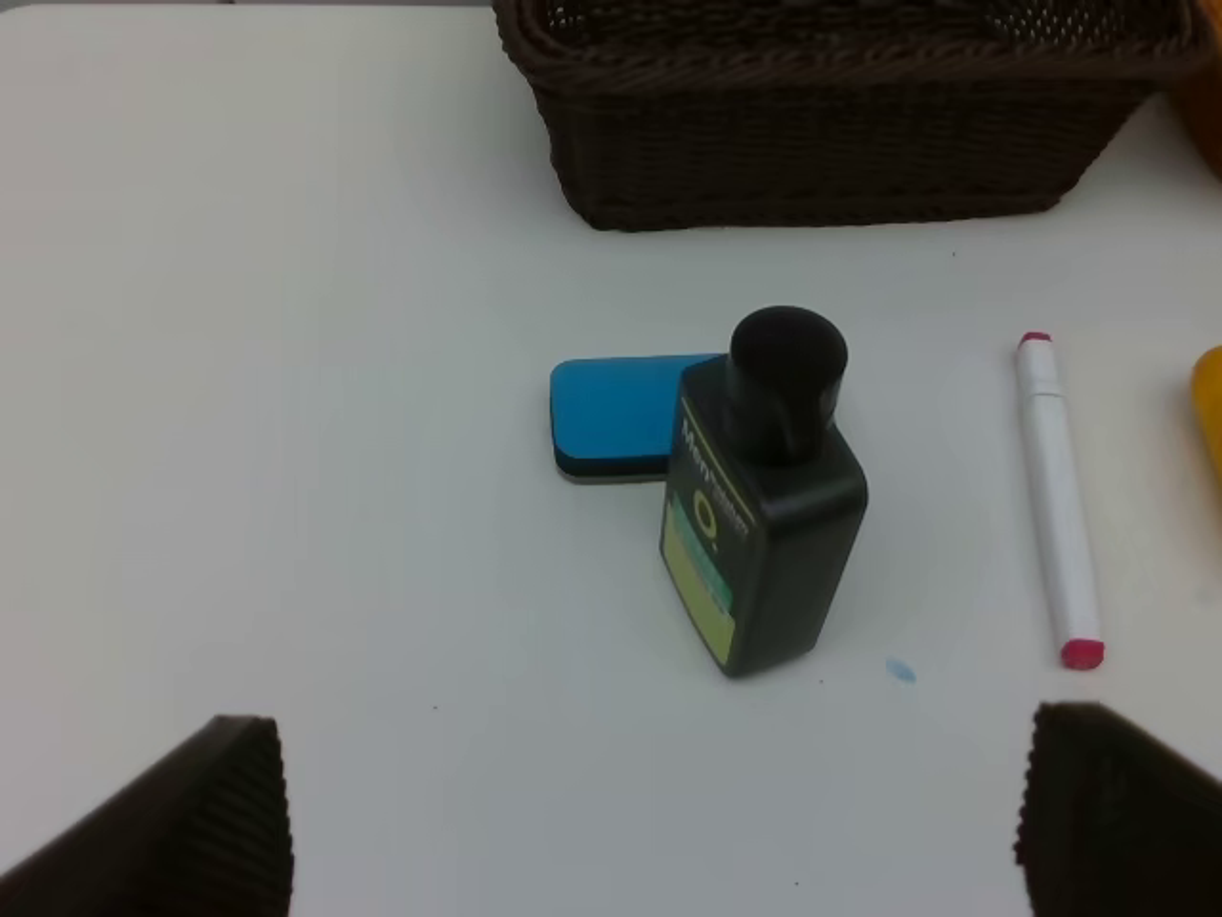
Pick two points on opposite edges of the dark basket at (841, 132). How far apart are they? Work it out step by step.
True size ≈ 24.9 cm
Opposite edges: (541, 116), (1131, 116)
Size in pixels = 1131 − 541 = 590 px
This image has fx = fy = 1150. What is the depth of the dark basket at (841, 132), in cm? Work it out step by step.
Depth = focal length × true size / size in pixels = 1150 × 24.9 / 590 = 48.5 cm
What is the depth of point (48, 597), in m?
0.404
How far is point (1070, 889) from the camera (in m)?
0.111
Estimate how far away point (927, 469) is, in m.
0.460
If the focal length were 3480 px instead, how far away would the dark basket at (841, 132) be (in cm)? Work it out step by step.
Depth = focal length × true size / size in pixels = 3480 × 24.9 / 590 = 146.9 cm
